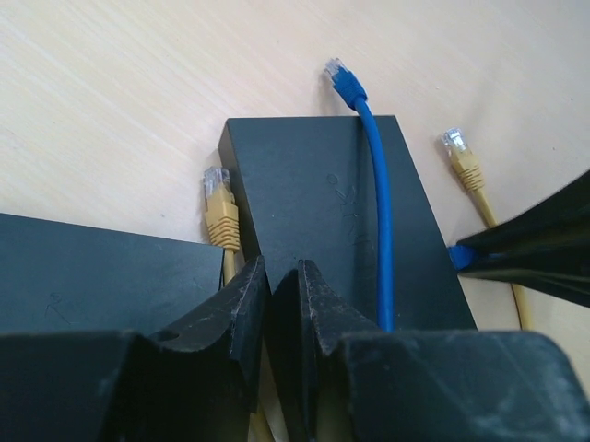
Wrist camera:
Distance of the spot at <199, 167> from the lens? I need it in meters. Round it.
0.17
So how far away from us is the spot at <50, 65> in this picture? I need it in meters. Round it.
0.16
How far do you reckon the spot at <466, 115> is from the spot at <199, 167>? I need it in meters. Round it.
0.20
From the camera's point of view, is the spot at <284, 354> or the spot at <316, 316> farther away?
spot at <284, 354>
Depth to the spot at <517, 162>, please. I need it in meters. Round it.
0.26
